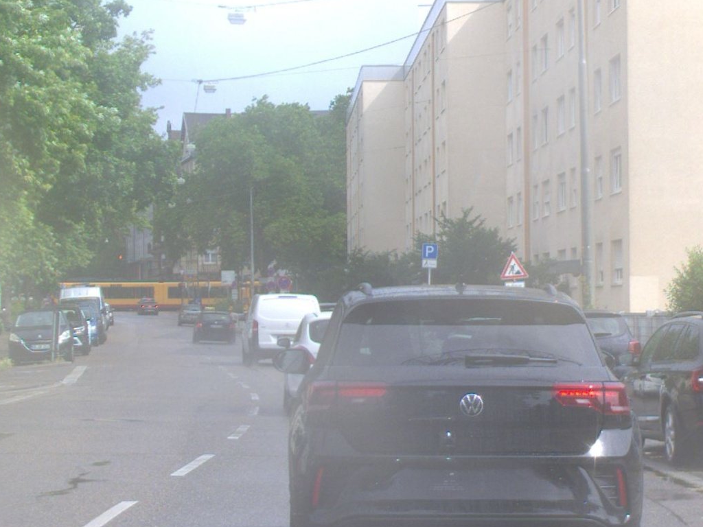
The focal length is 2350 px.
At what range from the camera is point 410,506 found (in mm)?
10968

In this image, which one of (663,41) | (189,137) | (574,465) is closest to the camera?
(574,465)

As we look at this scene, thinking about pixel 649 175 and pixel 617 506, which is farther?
pixel 649 175

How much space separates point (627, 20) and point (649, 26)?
424 centimetres

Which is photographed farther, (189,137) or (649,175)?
(189,137)

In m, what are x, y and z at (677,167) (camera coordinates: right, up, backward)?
(9.54, 2.78, -68.66)

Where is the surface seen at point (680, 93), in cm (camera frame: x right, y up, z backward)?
(958, 491, -6863)

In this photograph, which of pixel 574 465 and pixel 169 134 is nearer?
pixel 574 465

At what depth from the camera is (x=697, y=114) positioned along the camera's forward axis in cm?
6871

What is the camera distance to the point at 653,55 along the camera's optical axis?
226 ft

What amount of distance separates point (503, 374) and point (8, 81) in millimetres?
41721

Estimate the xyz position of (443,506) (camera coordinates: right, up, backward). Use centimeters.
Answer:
(43, -112, -1088)

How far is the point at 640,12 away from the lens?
7014 centimetres

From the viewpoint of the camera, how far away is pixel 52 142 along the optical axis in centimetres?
5144

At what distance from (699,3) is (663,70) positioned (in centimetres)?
219

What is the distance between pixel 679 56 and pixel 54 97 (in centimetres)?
2455

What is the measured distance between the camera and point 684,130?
68688 mm

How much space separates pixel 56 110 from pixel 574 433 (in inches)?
1588

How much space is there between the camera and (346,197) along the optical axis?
11.1 m

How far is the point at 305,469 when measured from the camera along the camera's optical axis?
11.0 m

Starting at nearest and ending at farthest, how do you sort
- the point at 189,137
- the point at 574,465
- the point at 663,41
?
the point at 574,465 → the point at 663,41 → the point at 189,137

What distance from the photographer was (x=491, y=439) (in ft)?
35.8

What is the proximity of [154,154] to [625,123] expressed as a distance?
50.3 ft
